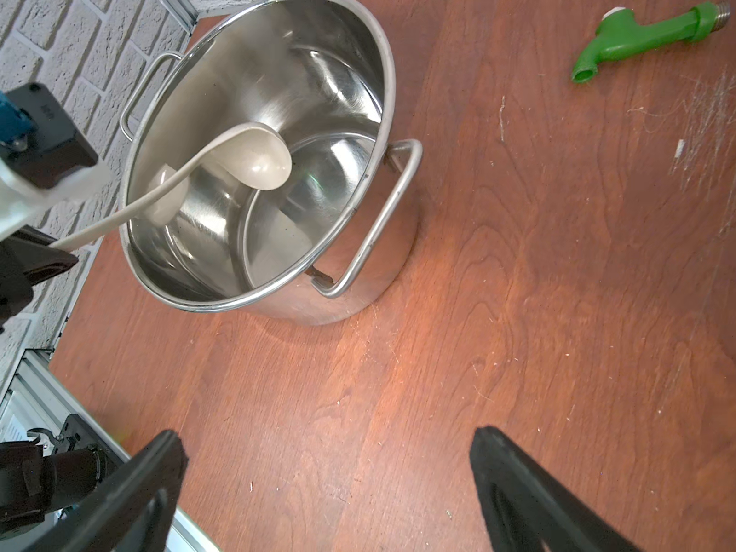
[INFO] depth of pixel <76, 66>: 49 centimetres
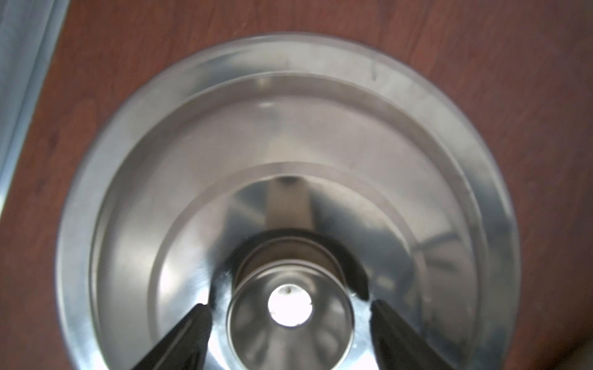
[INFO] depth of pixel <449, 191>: 11 centimetres
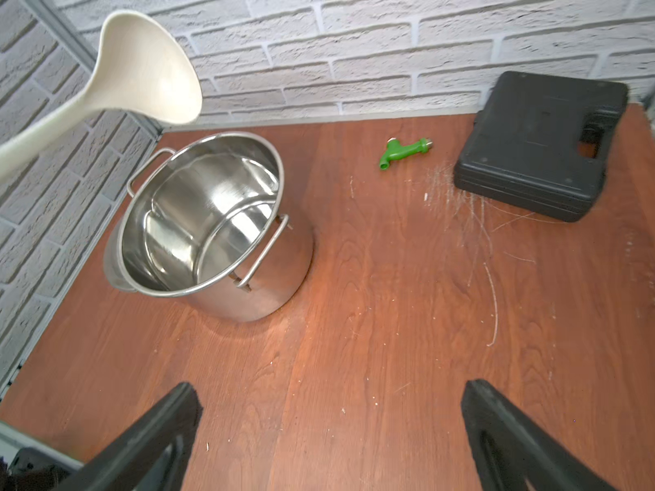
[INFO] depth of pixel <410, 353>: 39 centimetres
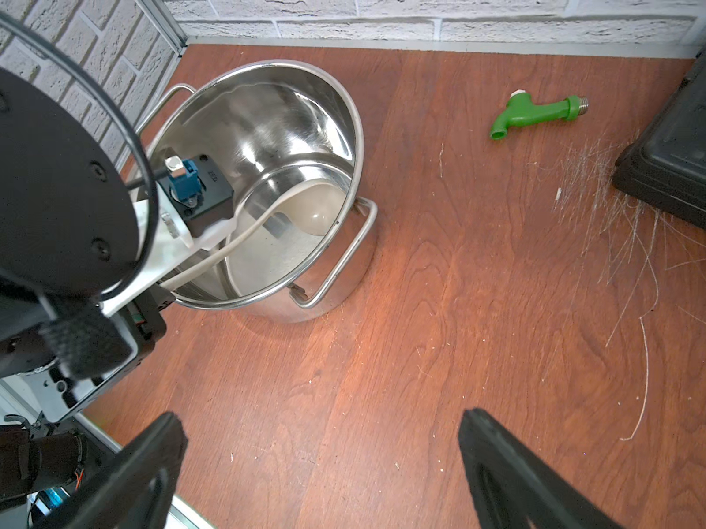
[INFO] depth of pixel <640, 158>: 33 centimetres
